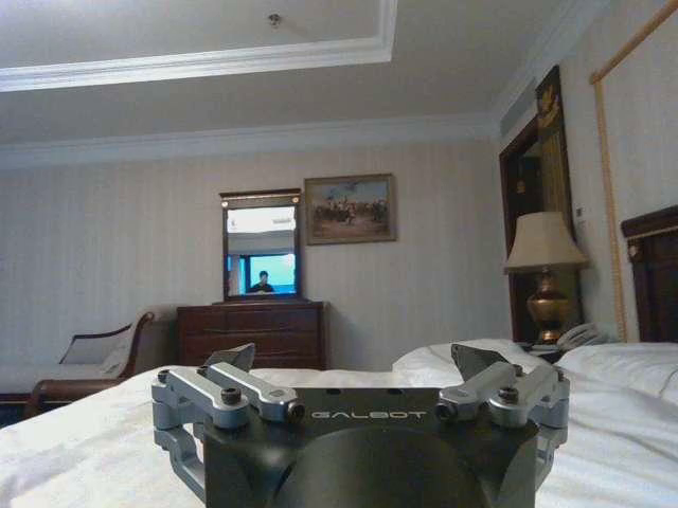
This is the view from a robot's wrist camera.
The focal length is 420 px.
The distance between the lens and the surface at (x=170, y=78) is 2.81m.
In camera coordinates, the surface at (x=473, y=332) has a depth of 3.40m.
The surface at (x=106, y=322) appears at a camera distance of 3.63m.
